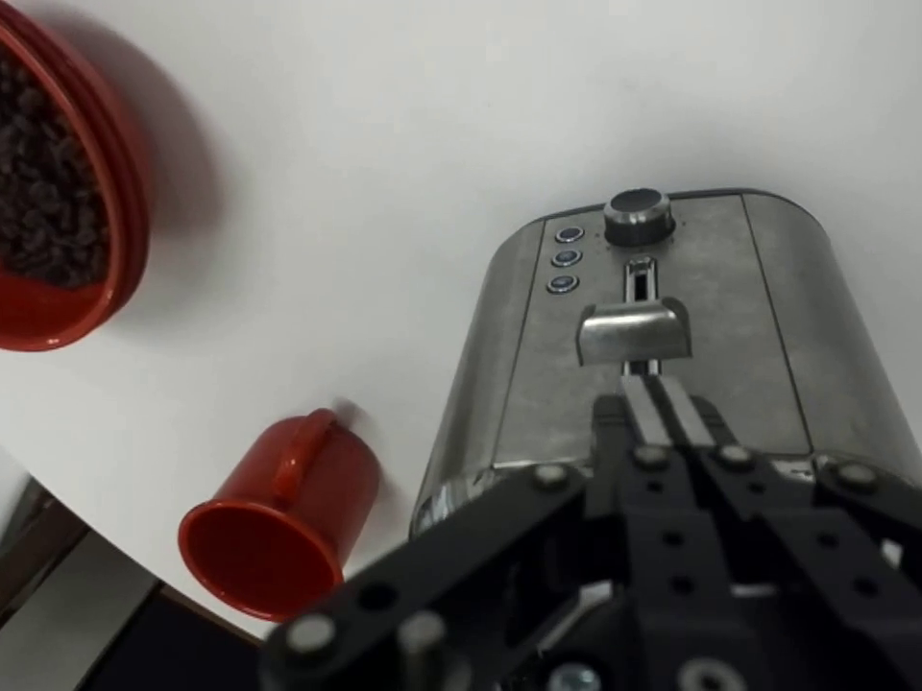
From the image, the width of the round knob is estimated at 2.4 cm.
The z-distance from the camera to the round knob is 25.0 cm.
